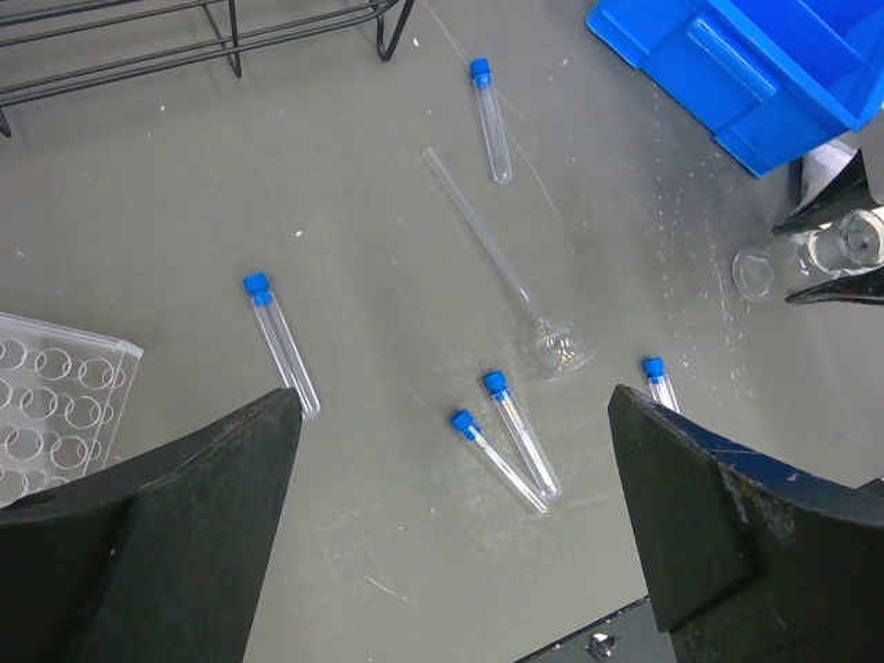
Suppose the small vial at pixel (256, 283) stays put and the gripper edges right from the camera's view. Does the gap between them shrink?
no
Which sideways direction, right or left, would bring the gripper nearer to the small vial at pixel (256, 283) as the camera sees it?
left
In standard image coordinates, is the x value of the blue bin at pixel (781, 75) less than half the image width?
no
